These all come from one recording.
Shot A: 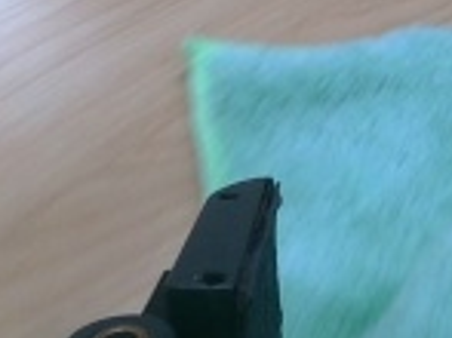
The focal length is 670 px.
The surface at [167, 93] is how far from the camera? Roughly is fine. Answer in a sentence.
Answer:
It's 7 in away.
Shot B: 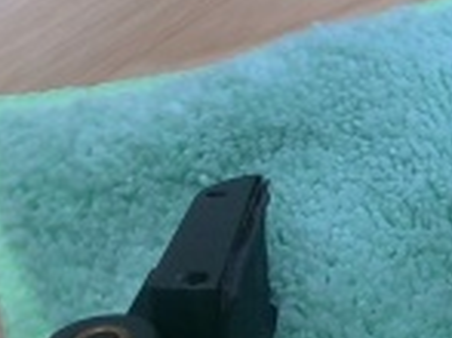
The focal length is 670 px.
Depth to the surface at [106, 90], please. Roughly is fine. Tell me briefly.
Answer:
Maybe 5 in.
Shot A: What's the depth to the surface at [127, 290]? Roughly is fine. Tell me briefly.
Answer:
6 in, roughly.
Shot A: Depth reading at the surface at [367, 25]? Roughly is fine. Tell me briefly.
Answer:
8 in from the camera.
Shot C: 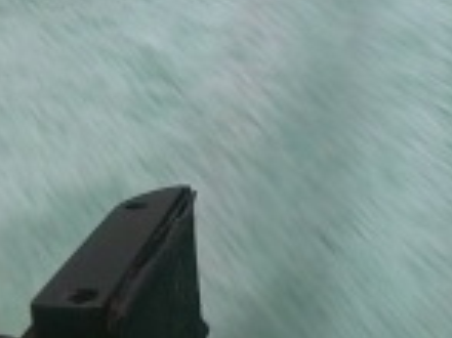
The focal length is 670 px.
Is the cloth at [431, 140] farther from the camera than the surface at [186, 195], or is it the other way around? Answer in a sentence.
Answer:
It would be the cloth at [431, 140].
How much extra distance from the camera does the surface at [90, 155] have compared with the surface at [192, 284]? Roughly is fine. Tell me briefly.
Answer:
By about 3 in.
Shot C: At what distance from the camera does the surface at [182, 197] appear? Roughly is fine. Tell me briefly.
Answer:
About 4 in from the camera.
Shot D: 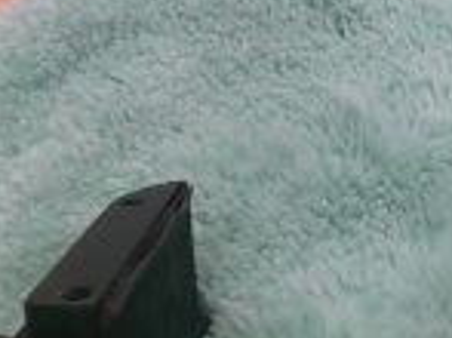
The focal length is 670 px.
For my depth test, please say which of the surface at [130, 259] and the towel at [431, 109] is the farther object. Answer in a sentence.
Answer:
The towel at [431, 109] is more distant.
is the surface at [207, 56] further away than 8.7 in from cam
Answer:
No
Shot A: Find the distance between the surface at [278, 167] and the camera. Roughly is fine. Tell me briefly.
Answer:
7 in, roughly.
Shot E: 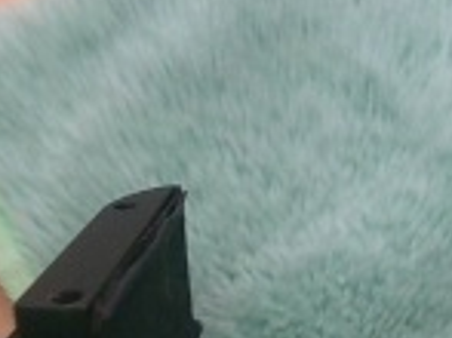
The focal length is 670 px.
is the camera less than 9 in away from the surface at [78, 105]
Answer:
Yes
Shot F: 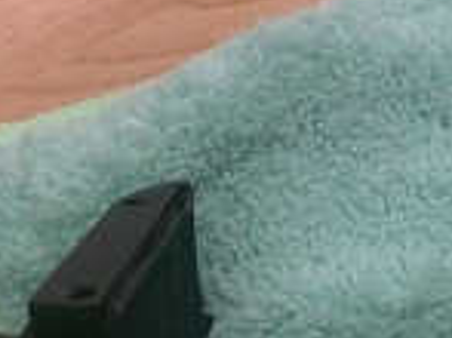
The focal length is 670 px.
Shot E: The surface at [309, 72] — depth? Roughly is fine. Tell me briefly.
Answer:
Maybe 5 in.
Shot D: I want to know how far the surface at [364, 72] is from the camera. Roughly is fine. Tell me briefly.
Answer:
5 in, roughly.
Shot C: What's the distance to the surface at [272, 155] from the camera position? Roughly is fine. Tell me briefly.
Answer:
6 in or so.
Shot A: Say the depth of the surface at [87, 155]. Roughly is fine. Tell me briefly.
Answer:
Approximately 7 in.
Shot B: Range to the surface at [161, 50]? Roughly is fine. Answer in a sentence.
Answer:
The surface at [161, 50] sits about 5 in away.
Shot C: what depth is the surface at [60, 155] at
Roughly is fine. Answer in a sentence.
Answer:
I'd estimate 6 in.
